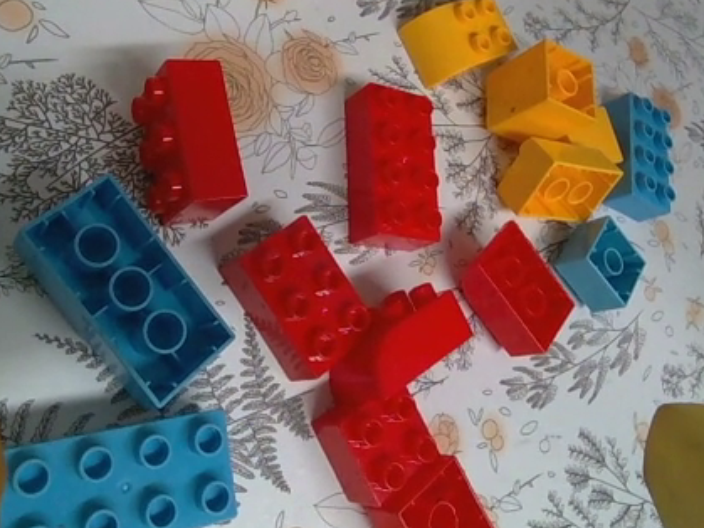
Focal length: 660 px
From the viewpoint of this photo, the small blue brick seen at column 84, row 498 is 0.17 m away.
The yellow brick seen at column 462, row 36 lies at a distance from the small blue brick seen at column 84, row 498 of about 0.24 m.
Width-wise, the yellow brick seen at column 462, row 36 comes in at 0.03 m.
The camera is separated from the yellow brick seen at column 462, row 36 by 0.30 m.
